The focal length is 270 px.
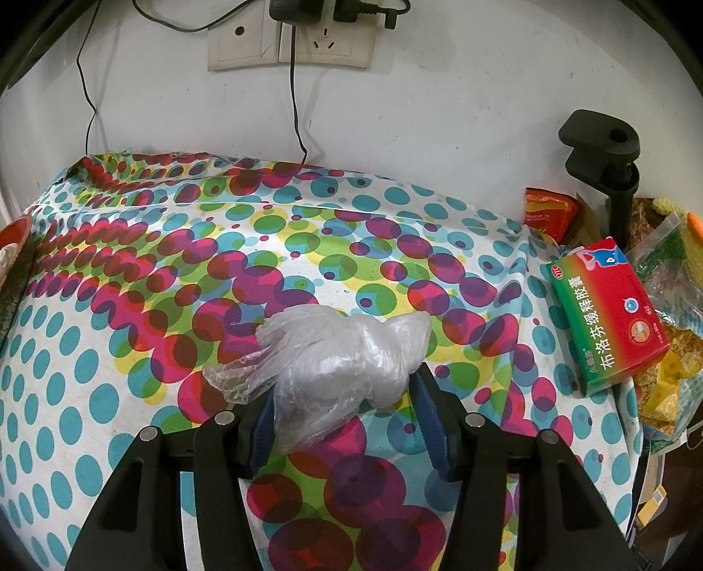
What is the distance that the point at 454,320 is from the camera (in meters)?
0.16

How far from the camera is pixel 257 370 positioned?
110mm

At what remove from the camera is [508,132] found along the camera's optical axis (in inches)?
7.55

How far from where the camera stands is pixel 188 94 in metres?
0.20

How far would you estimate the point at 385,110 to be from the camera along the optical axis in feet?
0.68

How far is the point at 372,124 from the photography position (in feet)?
0.72

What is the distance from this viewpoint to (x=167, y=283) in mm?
151

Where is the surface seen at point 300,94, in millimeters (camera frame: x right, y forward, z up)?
(-48, 205, 197)

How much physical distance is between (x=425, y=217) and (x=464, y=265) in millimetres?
61

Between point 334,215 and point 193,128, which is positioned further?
point 193,128

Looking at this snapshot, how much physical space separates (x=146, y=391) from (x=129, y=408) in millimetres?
15

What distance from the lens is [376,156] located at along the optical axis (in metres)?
0.25

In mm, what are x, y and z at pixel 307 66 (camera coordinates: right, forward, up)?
(-40, 181, 214)

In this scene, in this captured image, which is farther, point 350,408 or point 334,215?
point 334,215

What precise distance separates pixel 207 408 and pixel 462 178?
0.945ft

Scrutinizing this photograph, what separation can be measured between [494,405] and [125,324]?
211 mm

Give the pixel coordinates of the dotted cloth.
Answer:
(132, 307)

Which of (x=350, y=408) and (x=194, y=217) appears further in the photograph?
(x=194, y=217)
